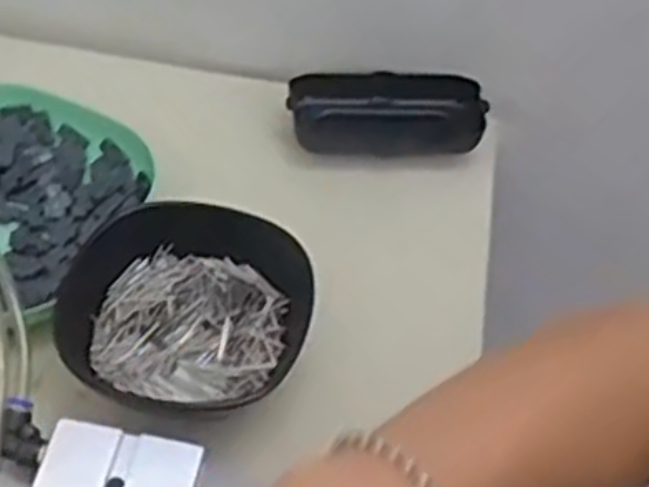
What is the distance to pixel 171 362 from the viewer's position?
0.439 m

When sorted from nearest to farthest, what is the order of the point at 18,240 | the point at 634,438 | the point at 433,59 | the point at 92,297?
the point at 634,438
the point at 92,297
the point at 18,240
the point at 433,59

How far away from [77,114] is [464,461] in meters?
0.286

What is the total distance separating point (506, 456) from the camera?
0.377 metres

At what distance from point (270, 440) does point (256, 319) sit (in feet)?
0.180

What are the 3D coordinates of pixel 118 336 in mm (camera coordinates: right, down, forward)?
(-93, 42, 450)

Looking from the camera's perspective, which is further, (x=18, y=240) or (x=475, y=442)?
(x=18, y=240)

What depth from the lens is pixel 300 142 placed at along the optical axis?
0.553 meters

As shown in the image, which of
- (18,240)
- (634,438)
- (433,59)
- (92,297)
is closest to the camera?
(634,438)

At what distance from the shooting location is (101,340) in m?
0.446

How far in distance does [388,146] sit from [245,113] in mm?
83

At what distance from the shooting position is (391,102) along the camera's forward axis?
1.891 feet

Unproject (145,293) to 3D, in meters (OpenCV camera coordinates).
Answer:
(-0.084, 0.023, 0.467)

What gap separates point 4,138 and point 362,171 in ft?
0.638

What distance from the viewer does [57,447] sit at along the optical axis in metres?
0.400

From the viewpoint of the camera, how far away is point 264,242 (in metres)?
0.468

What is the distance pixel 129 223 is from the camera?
1.550 feet

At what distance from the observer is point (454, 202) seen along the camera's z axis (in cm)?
54.0

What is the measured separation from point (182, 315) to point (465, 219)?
16.5 centimetres

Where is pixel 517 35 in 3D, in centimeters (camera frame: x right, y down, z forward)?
(8.9, -9.6, 46.1)

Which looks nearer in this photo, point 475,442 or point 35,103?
point 475,442

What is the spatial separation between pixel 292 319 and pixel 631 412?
0.156 meters

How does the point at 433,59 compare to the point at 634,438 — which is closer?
the point at 634,438
